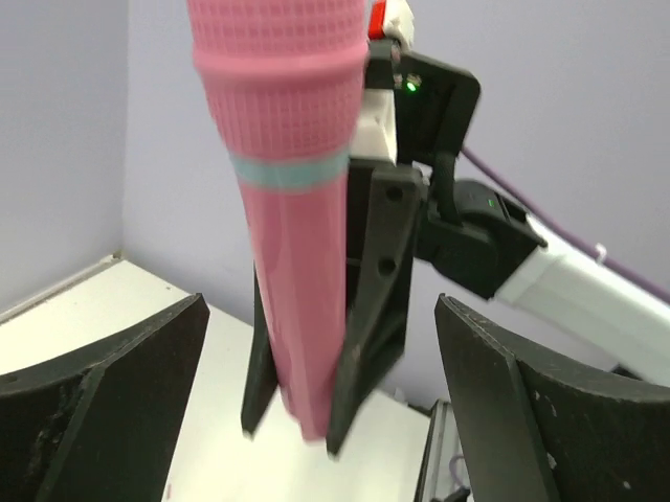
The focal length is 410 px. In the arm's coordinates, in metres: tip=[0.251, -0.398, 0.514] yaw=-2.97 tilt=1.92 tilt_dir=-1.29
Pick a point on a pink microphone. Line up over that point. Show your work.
Pink microphone: at (280, 63)
Going straight down, the gripper lands at: (320, 307)
Error right in the picture: about -0.030 m
Error up in the picture: about -0.021 m (measured parallel to the ground, though from here the point appears above the landing spot)
Picture right, in the arm's axes = (cos(yaw), sin(yaw)) = (cos(-2.97), sin(-2.97)) = (-0.985, -0.171)
Picture up, in the arm's axes = (-sin(yaw), cos(yaw)) = (0.171, -0.985)
Move = error right * picture right + error up * picture up = -0.030 * (-0.985, -0.171) + (-0.021) * (0.171, -0.985) = (0.026, 0.026) m
New position = tip + move = (0.251, -0.398) + (0.026, 0.026) = (0.277, -0.372) m
Length of the move = sqrt(0.026^2 + 0.026^2) = 0.037 m
Lined up already (within 0.02 m)? 0.037 >= 0.02, so no
